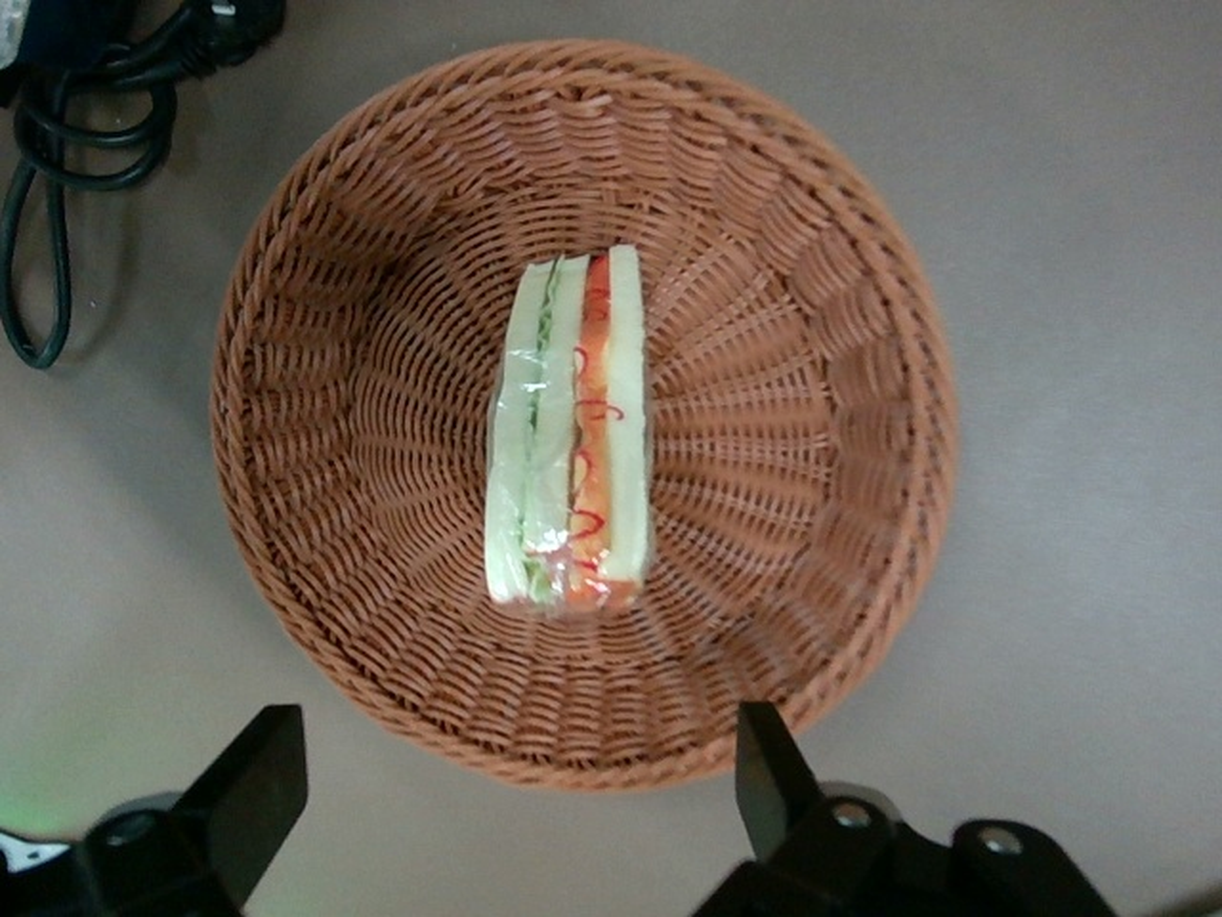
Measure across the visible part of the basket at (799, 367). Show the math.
True size ≈ 28.5 cm
Edges: (257, 578), (909, 252)
Size in the image = √((909 − 257)² + (578 − 252)²) = 729 px
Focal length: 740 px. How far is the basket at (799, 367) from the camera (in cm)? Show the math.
Distance from the camera = focal length × true size ÷ size in the image = 740 × 28.5 ÷ 729 = 28.9 cm
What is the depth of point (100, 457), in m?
0.39
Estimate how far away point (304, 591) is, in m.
0.32
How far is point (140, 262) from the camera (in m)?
0.36
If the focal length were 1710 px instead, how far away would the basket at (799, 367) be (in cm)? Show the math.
Distance from the camera = focal length × true size ÷ size in the image = 1710 × 28.5 ÷ 729 = 66.9 cm
